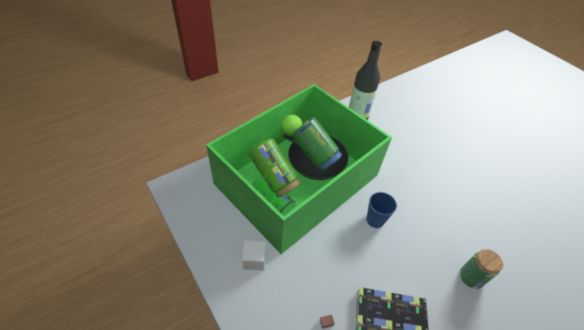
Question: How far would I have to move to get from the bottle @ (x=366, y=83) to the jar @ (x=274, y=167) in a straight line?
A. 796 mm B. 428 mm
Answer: B. 428 mm

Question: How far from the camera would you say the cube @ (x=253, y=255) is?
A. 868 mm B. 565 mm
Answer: A. 868 mm

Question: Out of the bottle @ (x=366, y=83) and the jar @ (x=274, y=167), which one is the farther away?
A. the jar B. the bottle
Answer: B. the bottle

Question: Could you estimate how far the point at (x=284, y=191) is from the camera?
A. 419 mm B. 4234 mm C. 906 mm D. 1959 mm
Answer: C. 906 mm

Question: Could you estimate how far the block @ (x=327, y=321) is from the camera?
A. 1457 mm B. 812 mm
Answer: B. 812 mm

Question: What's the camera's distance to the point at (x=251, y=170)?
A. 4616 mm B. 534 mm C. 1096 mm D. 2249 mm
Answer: C. 1096 mm

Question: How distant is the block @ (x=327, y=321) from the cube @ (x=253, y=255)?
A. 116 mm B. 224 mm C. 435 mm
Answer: B. 224 mm

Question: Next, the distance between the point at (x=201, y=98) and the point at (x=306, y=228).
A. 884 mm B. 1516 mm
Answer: B. 1516 mm

